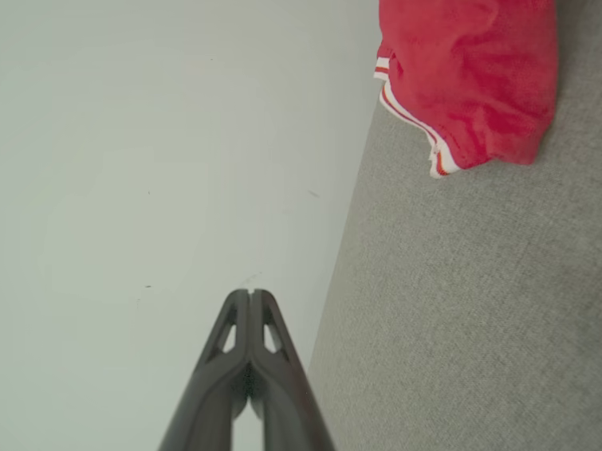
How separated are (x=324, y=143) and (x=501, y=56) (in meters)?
0.42

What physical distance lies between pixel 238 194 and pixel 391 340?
370mm

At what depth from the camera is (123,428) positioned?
0.71 m

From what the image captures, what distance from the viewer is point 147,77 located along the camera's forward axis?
52.1cm

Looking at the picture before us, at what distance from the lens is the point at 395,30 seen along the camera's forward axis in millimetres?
208

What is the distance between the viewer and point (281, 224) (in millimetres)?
612

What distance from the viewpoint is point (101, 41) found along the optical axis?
49.9cm

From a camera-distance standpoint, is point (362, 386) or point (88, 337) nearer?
point (362, 386)

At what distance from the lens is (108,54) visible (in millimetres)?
505

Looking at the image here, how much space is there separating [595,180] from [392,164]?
186 mm

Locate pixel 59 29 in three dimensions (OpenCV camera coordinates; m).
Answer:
(-0.301, -0.246, 0.484)

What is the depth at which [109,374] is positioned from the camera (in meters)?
0.67

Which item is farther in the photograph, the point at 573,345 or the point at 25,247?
the point at 25,247

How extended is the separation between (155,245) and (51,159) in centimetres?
18.7

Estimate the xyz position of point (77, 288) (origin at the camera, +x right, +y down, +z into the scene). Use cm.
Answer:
(-36.4, 9.9, 59.7)

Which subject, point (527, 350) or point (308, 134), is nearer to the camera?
point (527, 350)

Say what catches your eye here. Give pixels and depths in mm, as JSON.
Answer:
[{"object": "garment", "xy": [471, 63], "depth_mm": 173}]

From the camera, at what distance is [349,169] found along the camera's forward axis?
23.36 inches
